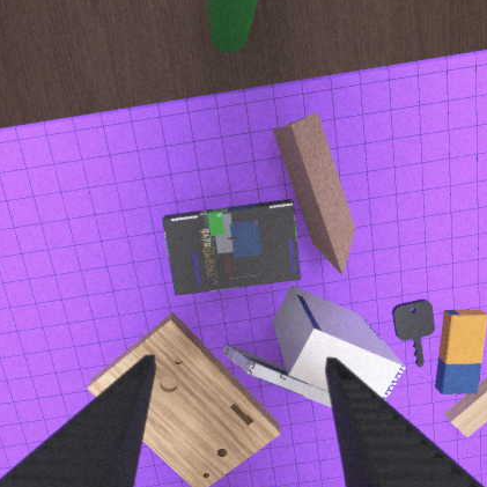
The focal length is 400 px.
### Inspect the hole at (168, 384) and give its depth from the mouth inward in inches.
0.2

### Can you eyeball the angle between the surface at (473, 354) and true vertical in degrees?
90

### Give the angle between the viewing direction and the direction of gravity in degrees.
15

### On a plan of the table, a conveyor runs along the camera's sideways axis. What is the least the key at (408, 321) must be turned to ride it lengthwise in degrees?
77

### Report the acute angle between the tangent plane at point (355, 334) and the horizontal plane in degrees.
90

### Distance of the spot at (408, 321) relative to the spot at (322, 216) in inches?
5.4

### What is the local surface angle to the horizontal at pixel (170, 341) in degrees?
0

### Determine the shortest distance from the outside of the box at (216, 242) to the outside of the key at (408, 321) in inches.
3.0

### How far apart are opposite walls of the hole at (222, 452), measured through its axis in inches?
0.3

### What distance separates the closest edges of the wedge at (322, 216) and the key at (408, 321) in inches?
2.6

